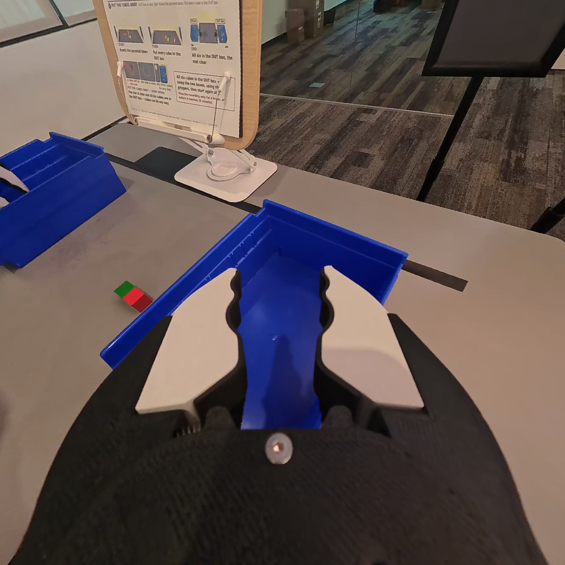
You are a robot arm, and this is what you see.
- How far off is the red cube seen at (137,298) from whoever took this picture? Tell me briefly.
- 37.0 centimeters, roughly.
- What's the z-distance of the table seen at (183,244) from the camera? Tell me briefly.
- Around 46.3 centimeters.
- What's the 3D distance point (434,453) to the red cube seen at (137,298)? Tell me briefly.
- Approximately 41.1 centimeters.
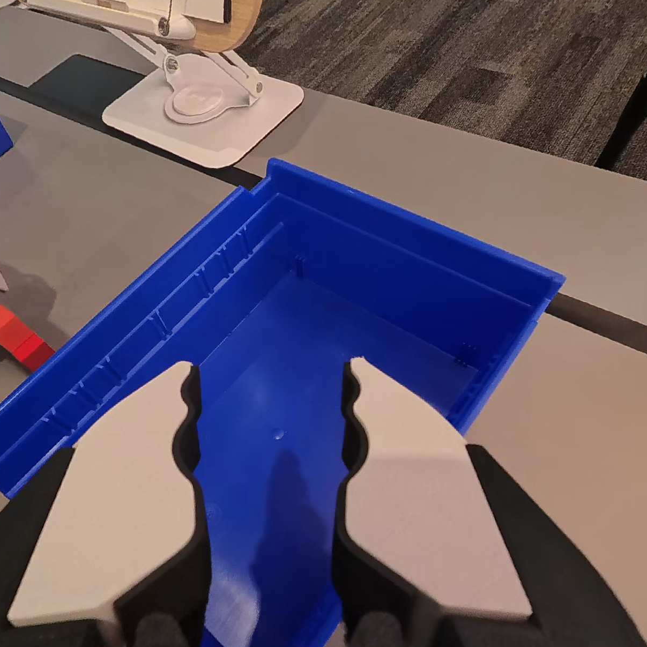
- How far off is point (111,473) from whoever took this picture? Tell me briefly.
- 7.8 centimeters, roughly.
- What's the z-distance of point (306,568) from the camera? Tell me briefly.
- Around 25.9 centimeters.
- What's the 3D distance point (306,568) to the empty blue plastic bin seen at (401,263)? Tell me briefly.
- Approximately 21.6 centimeters.
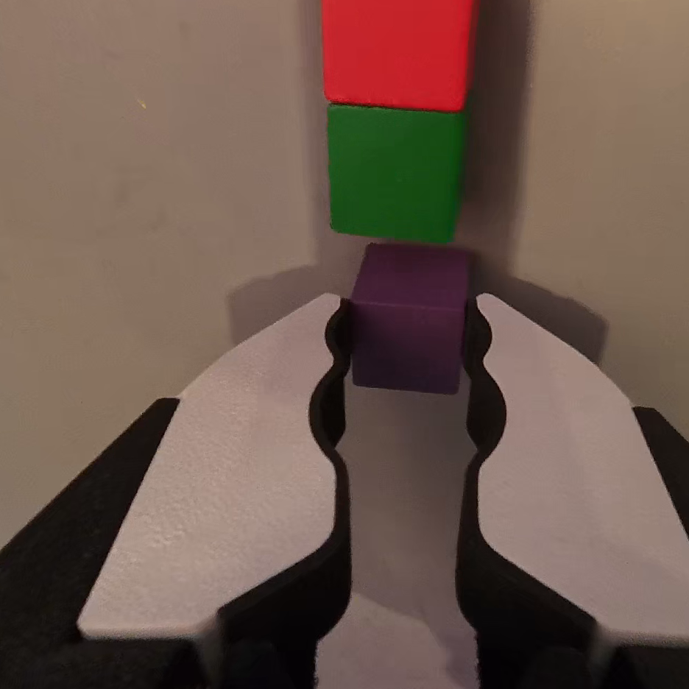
- How far off is the green cube seen at (394,173) from whoever took this picture? Tell me briefly.
- 11.2 centimeters, roughly.
- What's the z-distance of point (428,377) from the camera? Tell me briefly.
- Around 13.1 centimeters.
- What's the 3D distance the green cube seen at (394,173) to the red cube seen at (397,21)? Tell me briefly.
- Approximately 2.6 centimeters.
